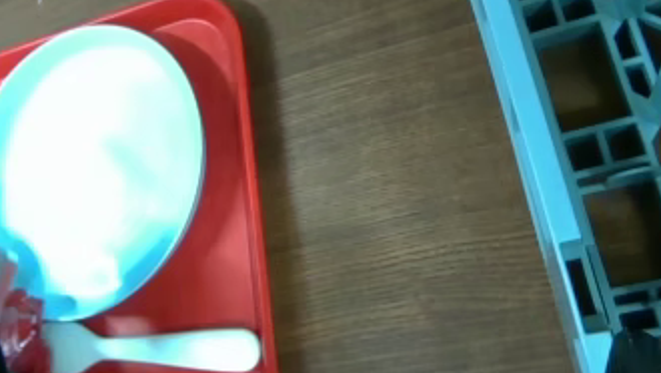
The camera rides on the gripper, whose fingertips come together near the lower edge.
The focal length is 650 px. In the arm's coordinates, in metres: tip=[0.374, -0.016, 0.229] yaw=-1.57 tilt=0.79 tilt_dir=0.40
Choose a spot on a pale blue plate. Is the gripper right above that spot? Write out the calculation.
Pale blue plate: at (87, 153)
Spot straight below the gripper: (482, 328)
Error right in the picture ≈ -0.243 m
Error up in the picture ≈ 0.105 m
Picture right, in the arm's axes = (cos(yaw), sin(yaw)) = (cos(-1.57), sin(-1.57)) = (0.001, -1.000)
Picture up, in the arm's axes = (-sin(yaw), cos(yaw)) = (1.000, 0.001)
Move = error right * picture right + error up * picture up = -0.243 * (0.001, -1.000) + 0.105 * (1.000, 0.001) = (0.105, 0.243) m
Target = tip + move = (0.374, -0.016) + (0.105, 0.243) = (0.479, 0.227) m
Length of the move = sqrt(0.105^2 + 0.243^2) = 0.265 m
Lined up (within 0.02 m)? 0.265 >= 0.02, so no
